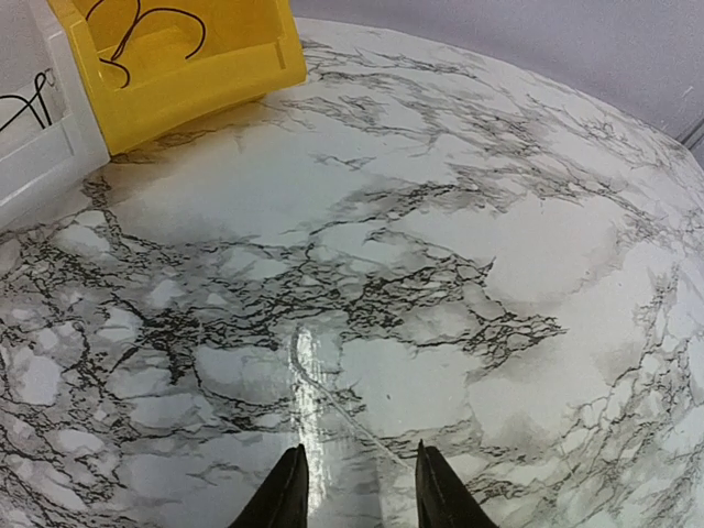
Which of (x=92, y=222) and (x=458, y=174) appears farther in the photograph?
(x=458, y=174)

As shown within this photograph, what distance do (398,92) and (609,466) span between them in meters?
0.282

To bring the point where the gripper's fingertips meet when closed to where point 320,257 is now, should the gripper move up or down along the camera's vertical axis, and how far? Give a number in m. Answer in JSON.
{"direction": "up", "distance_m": 0.059}

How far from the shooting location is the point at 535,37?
1.182 ft

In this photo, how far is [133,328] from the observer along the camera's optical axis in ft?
0.431

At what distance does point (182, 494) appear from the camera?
0.106 metres

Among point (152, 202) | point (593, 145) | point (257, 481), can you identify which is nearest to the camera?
point (257, 481)

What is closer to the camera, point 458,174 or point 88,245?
point 88,245

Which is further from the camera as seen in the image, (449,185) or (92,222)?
(449,185)

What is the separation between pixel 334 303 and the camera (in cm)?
16.0

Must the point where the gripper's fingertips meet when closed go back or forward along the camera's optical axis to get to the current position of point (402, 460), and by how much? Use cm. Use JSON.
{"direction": "forward", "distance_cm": 3.9}

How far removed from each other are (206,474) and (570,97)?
0.492m

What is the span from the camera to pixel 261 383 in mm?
135

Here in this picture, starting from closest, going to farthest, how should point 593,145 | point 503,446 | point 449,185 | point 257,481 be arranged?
point 257,481, point 503,446, point 449,185, point 593,145

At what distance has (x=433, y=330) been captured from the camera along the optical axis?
164mm

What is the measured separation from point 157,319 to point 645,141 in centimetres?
57.5

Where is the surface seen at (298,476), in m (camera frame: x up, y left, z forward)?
(-0.051, 0.015, 0.081)

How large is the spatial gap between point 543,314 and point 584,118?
0.298 m

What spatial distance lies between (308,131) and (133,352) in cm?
15.6

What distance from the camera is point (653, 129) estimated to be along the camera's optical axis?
0.439 m

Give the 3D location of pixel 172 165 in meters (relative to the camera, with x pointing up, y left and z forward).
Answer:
(0.057, 0.100, 0.176)

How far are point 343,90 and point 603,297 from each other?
226 millimetres

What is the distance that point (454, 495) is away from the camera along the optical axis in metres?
0.066

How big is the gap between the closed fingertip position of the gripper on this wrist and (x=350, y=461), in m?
0.039

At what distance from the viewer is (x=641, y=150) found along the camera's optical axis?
0.362 metres

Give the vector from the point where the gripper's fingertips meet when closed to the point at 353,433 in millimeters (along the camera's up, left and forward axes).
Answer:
(-9, 3, 40)

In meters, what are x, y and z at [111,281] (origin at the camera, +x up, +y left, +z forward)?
(-0.004, 0.108, 0.138)
